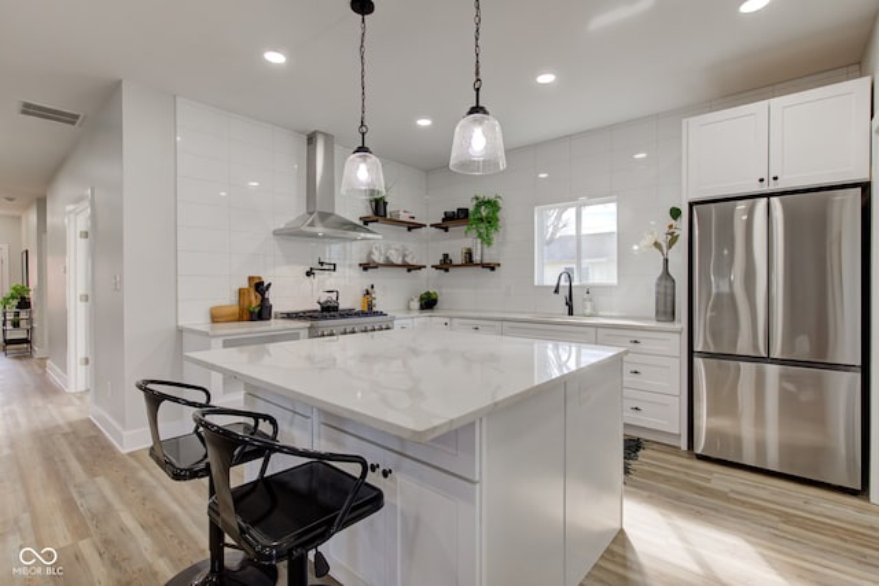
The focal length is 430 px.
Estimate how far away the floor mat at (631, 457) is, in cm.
312.0
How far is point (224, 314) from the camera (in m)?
3.52
